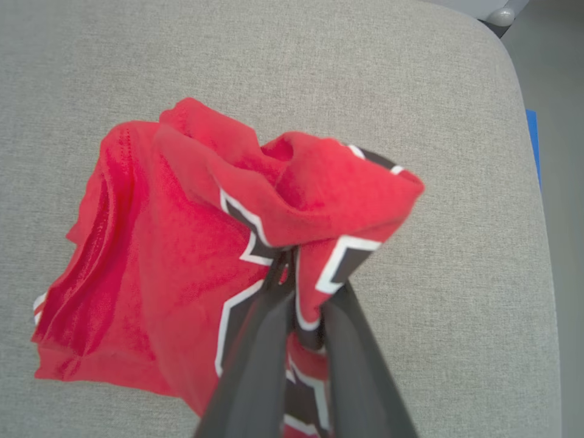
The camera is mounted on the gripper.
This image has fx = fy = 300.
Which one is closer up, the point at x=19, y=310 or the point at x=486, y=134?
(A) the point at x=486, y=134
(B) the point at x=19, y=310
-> B
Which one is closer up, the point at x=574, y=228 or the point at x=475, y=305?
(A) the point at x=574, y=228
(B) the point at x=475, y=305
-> B
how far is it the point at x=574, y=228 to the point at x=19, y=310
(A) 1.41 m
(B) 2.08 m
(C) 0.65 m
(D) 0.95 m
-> D
